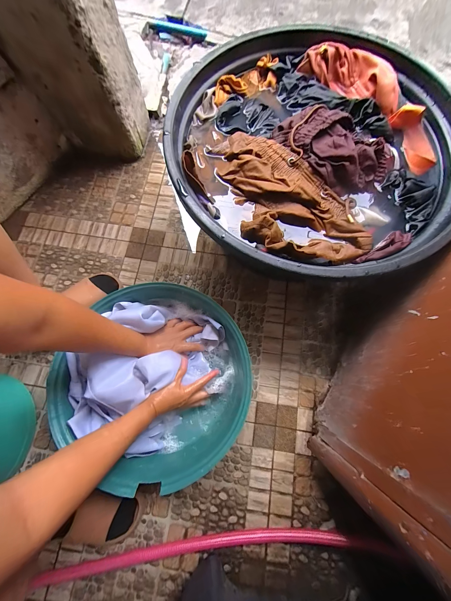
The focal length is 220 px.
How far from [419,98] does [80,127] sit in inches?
32.22

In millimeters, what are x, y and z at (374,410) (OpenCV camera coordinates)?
(212, 156, 312)

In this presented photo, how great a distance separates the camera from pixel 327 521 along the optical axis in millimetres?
444

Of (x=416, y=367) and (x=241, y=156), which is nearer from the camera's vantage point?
(x=416, y=367)

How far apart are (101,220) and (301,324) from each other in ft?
2.06

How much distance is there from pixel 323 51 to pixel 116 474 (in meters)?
0.91

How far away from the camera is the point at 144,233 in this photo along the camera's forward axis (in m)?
0.62

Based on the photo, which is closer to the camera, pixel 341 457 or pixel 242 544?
pixel 341 457

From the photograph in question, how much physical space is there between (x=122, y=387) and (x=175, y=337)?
0.466 ft

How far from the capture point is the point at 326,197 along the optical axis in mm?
404

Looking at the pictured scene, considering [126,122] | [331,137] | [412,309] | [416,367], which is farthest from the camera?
[126,122]

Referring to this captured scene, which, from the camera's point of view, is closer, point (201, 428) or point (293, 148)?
point (293, 148)

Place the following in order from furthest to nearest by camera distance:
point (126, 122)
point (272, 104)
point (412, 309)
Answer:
point (126, 122) → point (272, 104) → point (412, 309)

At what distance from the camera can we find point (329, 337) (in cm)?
55.6

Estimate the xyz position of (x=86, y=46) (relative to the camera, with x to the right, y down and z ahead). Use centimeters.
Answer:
(-27.4, -50.1, 43.4)

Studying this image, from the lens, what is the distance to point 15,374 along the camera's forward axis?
0.53 metres

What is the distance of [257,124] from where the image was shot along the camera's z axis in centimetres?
45.2

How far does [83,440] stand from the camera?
0.32m

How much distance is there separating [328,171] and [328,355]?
40.3 cm

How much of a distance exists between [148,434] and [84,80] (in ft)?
2.60

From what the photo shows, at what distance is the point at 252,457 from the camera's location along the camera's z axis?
0.48 meters

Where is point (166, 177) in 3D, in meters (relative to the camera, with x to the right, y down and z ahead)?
(-0.183, -0.379, 0.677)

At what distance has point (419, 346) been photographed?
11.94 inches
